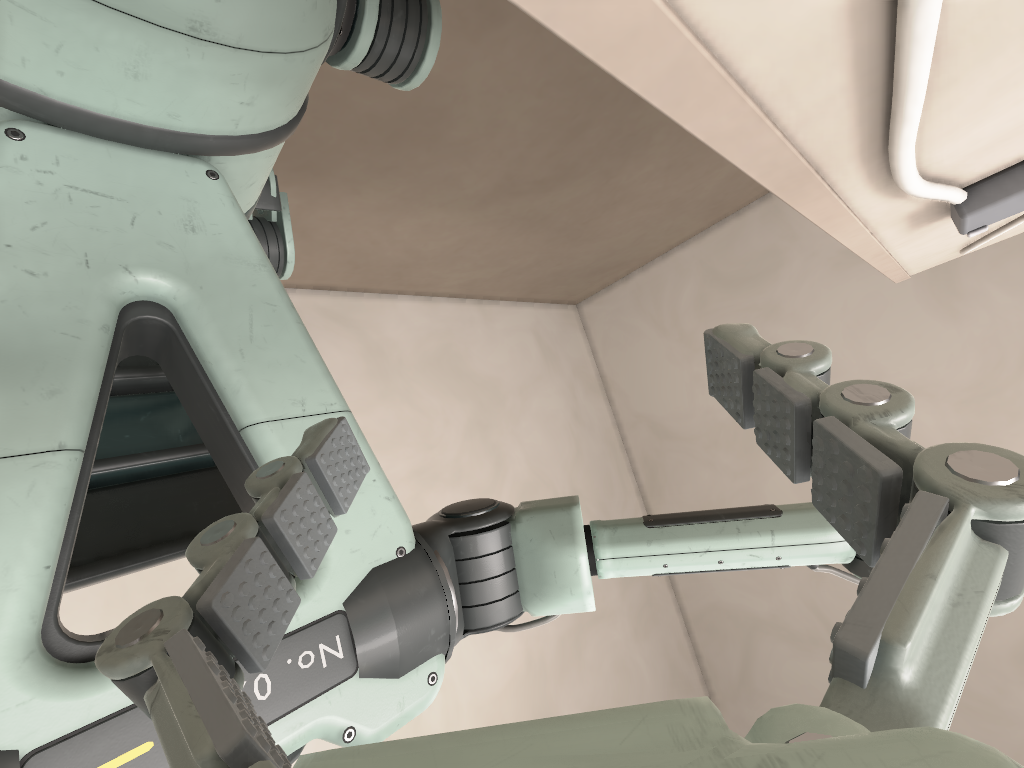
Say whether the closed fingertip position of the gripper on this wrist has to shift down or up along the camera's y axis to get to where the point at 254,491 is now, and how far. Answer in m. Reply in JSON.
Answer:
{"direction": "down", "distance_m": 0.022}

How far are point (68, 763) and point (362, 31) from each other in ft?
1.575

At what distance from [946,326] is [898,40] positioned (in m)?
2.258

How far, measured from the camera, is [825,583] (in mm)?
2216

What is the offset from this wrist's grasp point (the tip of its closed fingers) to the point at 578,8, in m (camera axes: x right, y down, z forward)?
(0.019, -0.136, 0.008)

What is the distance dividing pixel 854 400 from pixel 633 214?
84.08 inches

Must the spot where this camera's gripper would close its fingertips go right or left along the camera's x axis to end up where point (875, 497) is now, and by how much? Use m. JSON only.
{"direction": "right", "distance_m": 0.056}

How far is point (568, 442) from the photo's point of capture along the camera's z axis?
2.570 metres

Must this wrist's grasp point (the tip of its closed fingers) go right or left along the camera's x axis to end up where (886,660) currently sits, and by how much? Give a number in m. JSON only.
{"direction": "right", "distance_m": 0.039}

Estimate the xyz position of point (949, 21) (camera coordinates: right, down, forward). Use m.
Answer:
(0.220, -0.182, 0.230)

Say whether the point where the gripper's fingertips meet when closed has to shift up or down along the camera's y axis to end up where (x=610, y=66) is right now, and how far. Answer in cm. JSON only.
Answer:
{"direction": "up", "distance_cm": 13.6}

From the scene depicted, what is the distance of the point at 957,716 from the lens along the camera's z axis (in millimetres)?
1925

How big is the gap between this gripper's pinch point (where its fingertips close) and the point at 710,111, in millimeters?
196

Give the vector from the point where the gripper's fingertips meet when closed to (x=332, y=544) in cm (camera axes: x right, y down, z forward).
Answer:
(-12.3, 10.0, 15.5)

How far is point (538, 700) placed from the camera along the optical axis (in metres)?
1.902

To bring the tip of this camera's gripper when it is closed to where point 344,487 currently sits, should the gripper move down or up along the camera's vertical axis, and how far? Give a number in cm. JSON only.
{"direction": "down", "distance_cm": 2.6}

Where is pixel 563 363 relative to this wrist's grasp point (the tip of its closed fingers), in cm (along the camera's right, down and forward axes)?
(30.9, -13.1, 263.0)

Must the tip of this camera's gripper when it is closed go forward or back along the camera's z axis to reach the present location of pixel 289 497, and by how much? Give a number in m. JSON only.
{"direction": "back", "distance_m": 0.034}

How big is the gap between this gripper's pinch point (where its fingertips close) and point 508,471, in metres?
2.094

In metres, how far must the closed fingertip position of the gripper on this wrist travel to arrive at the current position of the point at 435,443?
1.873
